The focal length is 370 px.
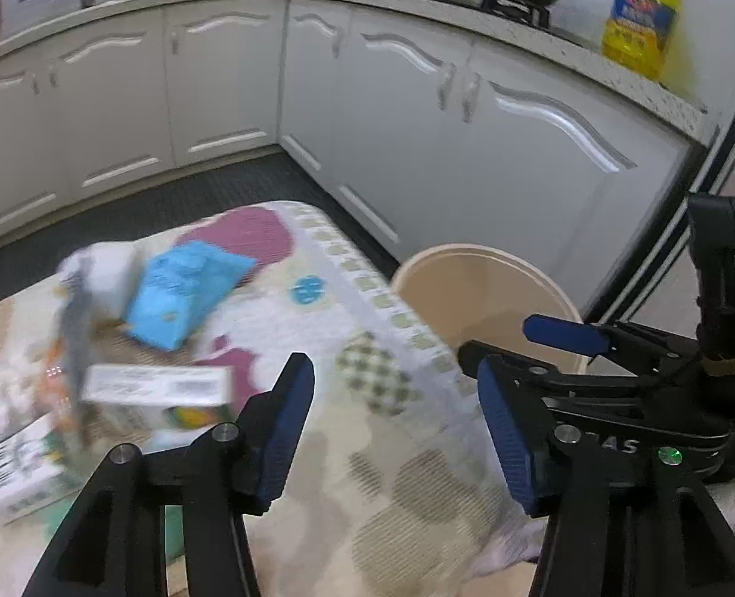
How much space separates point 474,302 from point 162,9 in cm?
129.6

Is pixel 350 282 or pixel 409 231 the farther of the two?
pixel 409 231

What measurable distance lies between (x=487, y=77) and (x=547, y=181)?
23.1cm

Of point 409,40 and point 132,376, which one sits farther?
point 409,40

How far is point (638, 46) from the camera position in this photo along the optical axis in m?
0.52

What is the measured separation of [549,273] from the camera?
2.147ft

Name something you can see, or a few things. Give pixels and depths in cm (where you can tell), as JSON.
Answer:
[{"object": "patterned cloth", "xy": [400, 458], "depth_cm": 23.9}, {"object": "white carton", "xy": [13, 475]}, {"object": "long white box", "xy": [155, 386], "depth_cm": 19.8}, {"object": "blue packet", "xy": [180, 297], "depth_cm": 26.8}]

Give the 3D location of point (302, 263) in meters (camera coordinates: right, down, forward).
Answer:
(-0.064, -0.034, 0.356)

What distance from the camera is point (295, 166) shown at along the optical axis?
4.713 feet

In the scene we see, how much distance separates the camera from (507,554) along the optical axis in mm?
229

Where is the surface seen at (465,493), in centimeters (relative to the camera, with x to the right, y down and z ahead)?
(6.5, 13.7, 22.4)

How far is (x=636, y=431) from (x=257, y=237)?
1.192 ft

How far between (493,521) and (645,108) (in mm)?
561

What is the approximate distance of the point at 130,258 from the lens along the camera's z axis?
0.28 meters

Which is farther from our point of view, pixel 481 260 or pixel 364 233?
pixel 364 233

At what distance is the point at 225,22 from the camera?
37.55 inches

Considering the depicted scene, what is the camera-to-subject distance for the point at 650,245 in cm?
46.2

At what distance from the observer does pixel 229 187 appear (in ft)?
4.25
